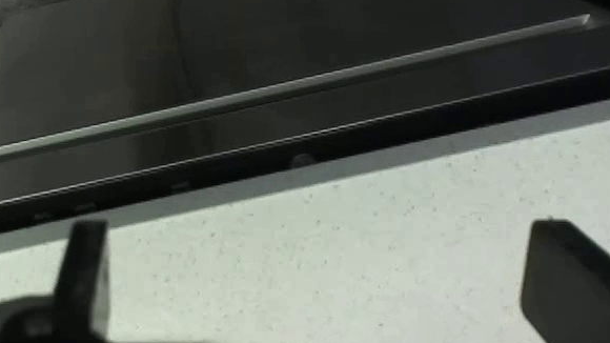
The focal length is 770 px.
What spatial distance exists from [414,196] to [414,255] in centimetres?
4.2

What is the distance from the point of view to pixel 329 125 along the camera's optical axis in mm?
532

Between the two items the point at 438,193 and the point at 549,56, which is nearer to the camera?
the point at 438,193

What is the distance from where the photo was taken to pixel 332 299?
50.9 cm

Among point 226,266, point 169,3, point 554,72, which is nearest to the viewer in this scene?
point 226,266

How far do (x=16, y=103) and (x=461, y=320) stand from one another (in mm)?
440

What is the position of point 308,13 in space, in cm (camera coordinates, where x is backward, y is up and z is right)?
(-80.0, 16.2, 0.2)

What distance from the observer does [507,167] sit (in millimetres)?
490

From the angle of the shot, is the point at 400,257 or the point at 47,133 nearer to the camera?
the point at 400,257

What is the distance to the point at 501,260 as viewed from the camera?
0.52m

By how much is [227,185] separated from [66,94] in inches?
11.25

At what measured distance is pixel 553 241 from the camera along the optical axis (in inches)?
6.29

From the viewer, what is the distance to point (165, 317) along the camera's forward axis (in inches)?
19.43

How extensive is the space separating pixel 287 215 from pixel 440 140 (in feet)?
0.35

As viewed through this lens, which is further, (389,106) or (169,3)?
(169,3)

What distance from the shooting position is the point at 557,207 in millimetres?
507

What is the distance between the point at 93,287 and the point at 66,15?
98.6 cm

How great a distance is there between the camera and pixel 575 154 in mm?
494

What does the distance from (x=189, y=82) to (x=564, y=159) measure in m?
0.31

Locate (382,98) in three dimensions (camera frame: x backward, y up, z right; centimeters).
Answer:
(-55.9, 5.2, 5.2)

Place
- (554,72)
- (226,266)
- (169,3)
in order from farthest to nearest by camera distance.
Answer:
(169,3) → (554,72) → (226,266)

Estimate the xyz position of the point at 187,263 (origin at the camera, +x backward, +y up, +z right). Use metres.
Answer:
(-0.479, -0.058, -0.073)

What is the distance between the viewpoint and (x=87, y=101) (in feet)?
2.19
